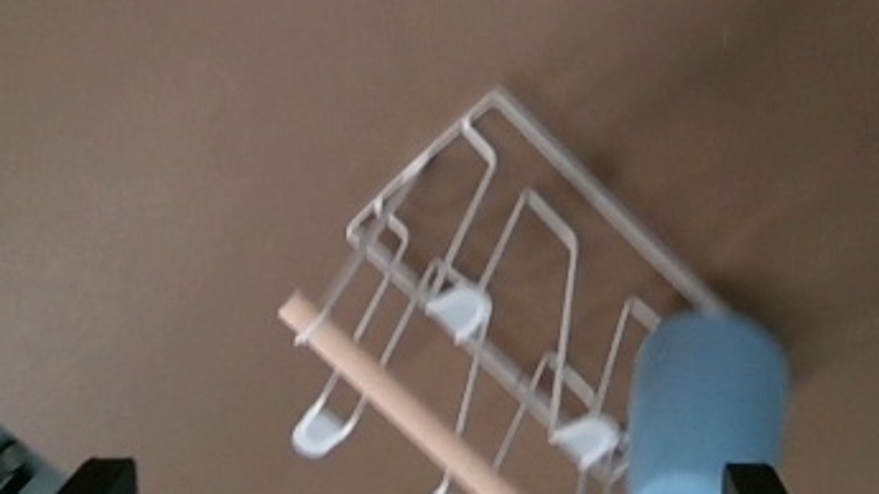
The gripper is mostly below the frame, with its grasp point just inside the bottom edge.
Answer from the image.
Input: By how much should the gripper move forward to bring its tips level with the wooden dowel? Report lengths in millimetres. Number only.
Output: 242
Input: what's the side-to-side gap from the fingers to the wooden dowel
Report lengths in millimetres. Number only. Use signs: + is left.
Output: 38
